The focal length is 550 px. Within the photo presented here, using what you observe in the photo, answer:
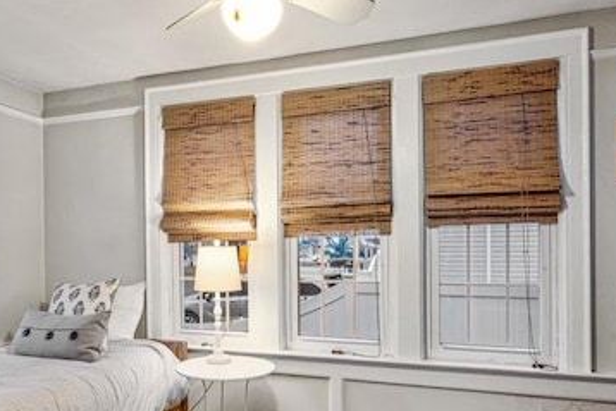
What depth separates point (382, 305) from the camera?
314cm

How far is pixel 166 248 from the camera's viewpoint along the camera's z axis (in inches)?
138

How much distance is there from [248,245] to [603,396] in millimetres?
2014

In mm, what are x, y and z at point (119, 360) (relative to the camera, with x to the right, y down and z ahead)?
(-1004, 824, 2778)

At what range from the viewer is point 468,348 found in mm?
3024

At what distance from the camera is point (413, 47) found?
3136 millimetres

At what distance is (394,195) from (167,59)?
1563 mm

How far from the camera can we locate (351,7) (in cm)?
204

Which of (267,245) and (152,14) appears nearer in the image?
(152,14)

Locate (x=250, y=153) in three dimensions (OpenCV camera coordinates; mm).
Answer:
(-362, -308, 3377)

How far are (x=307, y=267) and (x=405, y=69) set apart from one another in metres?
1.25

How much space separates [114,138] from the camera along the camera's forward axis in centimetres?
368

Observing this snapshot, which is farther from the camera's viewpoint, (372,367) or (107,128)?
(107,128)

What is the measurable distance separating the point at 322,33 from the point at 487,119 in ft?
3.19

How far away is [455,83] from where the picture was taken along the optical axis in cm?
305

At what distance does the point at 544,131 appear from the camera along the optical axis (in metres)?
2.92

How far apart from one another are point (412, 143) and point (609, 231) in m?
1.05

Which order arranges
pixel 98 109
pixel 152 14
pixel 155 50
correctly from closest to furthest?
pixel 152 14
pixel 155 50
pixel 98 109

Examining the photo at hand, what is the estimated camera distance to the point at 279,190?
10.9 ft

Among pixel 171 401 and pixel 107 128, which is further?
pixel 107 128

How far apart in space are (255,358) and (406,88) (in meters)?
1.73

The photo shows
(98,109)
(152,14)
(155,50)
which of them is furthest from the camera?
(98,109)

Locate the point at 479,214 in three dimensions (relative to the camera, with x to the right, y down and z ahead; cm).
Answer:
(88, 6, 297)
